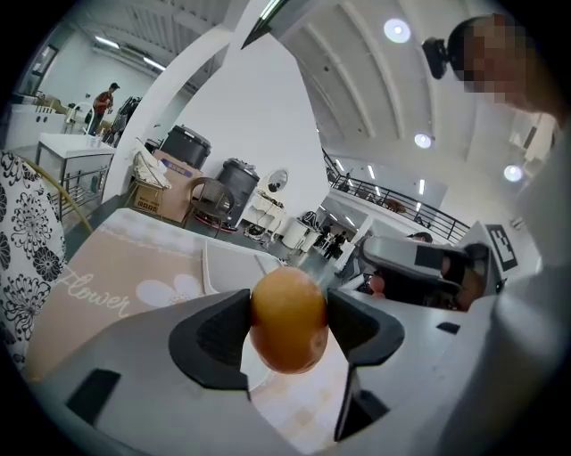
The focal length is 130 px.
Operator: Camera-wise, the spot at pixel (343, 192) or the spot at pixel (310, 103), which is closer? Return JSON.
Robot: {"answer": "spot at pixel (310, 103)"}
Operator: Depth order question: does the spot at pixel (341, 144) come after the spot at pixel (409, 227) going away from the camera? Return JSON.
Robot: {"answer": true}
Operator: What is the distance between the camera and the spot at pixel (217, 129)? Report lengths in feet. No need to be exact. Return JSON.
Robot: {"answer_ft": 6}
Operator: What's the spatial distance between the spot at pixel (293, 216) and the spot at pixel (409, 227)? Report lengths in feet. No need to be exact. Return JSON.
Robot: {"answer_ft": 12}
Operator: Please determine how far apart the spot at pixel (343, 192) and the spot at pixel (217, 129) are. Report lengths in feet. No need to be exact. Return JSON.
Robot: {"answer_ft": 16}
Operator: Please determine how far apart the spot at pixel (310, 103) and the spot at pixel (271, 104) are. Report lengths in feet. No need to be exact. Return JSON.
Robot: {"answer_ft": 3}
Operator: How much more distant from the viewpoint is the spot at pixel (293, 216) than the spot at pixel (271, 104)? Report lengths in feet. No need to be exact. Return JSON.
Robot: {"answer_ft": 5}
